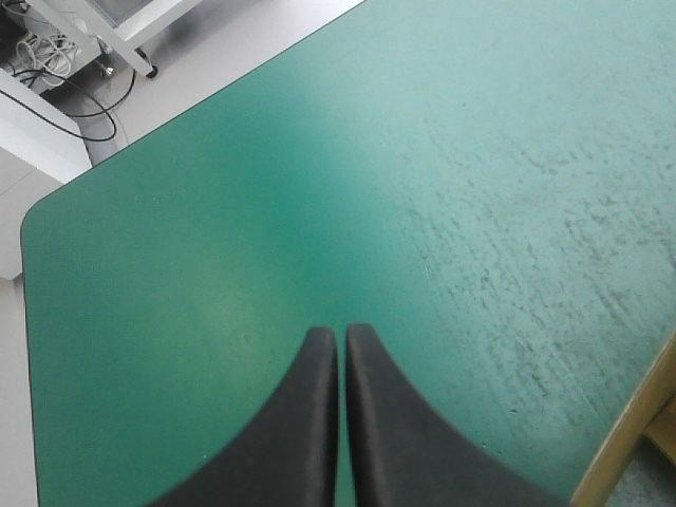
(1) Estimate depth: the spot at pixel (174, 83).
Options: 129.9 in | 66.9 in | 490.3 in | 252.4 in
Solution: 66.9 in
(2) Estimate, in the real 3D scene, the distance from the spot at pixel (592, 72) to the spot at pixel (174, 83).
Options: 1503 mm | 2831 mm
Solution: 1503 mm
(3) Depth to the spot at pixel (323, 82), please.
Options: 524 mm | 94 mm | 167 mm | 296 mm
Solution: 524 mm
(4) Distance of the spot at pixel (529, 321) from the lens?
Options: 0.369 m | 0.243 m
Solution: 0.369 m
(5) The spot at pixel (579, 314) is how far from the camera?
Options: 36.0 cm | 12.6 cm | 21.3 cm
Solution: 36.0 cm
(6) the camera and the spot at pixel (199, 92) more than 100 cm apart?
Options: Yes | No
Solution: Yes
